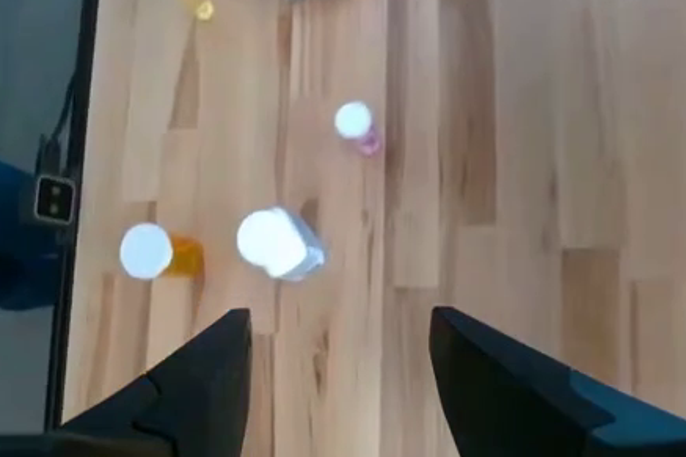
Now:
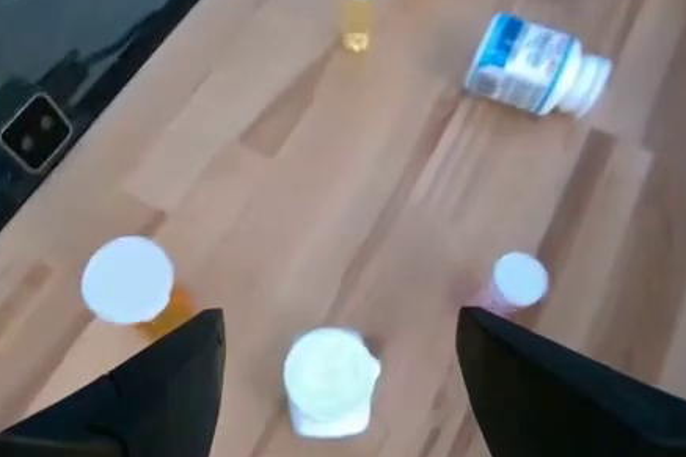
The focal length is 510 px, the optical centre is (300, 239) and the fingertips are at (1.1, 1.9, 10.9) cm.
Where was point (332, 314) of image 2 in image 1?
[279, 200]
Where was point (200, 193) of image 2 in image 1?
[167, 175]
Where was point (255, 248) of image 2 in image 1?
[215, 189]
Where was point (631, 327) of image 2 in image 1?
[466, 104]
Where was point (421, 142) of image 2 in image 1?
[280, 54]
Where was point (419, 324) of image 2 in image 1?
[334, 176]
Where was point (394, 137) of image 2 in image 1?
[262, 62]
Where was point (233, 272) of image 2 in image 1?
[211, 210]
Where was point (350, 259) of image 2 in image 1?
[273, 160]
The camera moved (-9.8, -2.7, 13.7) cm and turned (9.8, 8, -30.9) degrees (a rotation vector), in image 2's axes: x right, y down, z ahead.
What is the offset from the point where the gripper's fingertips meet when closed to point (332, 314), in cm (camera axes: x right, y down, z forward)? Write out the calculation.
Match in image 1: (279, 200)
Lens distortion: small
Without the rotation = (279, 200) rotated by (-9.8, -8, 30.9) degrees = (210, 259)
Parallax in x = 210 − 332 = -122 px
Pixels from centre = 210 − 300 = -90 px
Depth = (focal length × move right − pixels from centre × move ahead) / parallax = (510 × (-9.8) − (-90) × 13.7) / (-122) = (-4998 − (-1233)) / (-122) = -3765 / (-122) = 30.9 cm
Right of the camera = (x − centre x) × depth / focal length = (332 − 300) × 30.9 / 510 = 1.9 cm
Down from the camera = (y − centre y) × depth / focal length = (314 − 239) × 30.9 / 510 = 4.5 cm
From the fingertips = (right, down, depth) − fingertips = (1.9, 4.5, 30.9) − (1.1, 1.9, 10.9) = (0.8, 2.6, 20.0) cm
Is that point where the fingertips would close? no
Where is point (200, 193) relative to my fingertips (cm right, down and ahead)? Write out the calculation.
Match in image 1: (167, 175)
Lens distortion: small
Without the rotation = (167, 175) rotated by (-9.8, -8, 30.9) degrees = (125, 178)
Parallax in x = 125 − 200 = -75 px
Pixels from centre = 125 − 300 = -175 px
Depth = (focal length × move right − pixels from centre × move ahead) / parallax = (510 × (-9.8) − (-175) × 13.7) / (-75) = (-4998 − (-2397.5)) / (-75) = -2600.5 / (-75) = 34.7 cm
Right of the camera = (x − centre x) × depth / focal length = (200 − 300) × 34.7 / 510 = -6.8 cm
Down from the camera = (y − centre y) × depth / focal length = (193 − 239) × 34.7 / 510 = -3.1 cm
From the fingertips = (right, down, depth) − fingertips = (-6.8, -3.1, 34.7) − (1.1, 1.9, 10.9) = (-7.9, -5.0, 23.8) cm
Is that point where the fingertips would close? no
